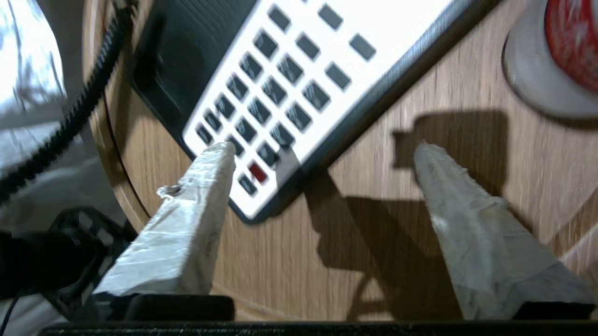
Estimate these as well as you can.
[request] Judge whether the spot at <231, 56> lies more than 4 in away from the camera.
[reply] yes
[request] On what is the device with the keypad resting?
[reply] The device with the keypad is resting on a wooden surface.
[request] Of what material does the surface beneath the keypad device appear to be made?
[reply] Wood, or a wood-like laminate.
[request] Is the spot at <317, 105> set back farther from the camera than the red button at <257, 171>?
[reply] no
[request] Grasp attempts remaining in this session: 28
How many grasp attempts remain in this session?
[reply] There are 28 grasp attempts remaining in this session.
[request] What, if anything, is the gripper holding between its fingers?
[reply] Nothing.
